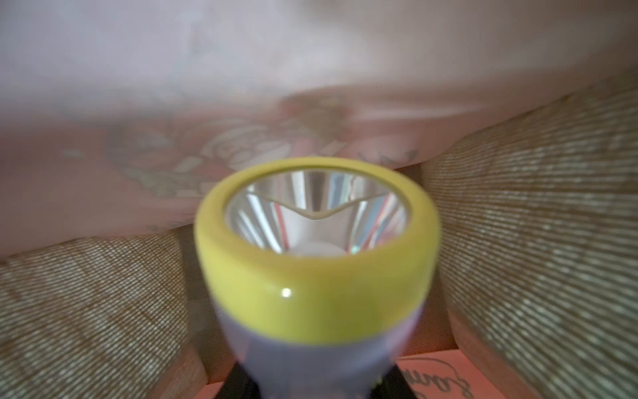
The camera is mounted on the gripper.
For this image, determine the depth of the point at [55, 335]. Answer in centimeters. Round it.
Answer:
Maybe 8cm.
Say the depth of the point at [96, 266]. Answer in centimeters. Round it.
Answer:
11cm from the camera.
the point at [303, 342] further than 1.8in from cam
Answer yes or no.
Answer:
yes
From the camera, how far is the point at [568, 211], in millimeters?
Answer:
60mm from the camera.
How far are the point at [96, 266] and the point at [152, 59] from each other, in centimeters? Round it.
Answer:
Best guess: 11cm.
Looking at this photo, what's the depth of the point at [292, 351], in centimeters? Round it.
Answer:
The point at [292, 351] sits about 6cm away.
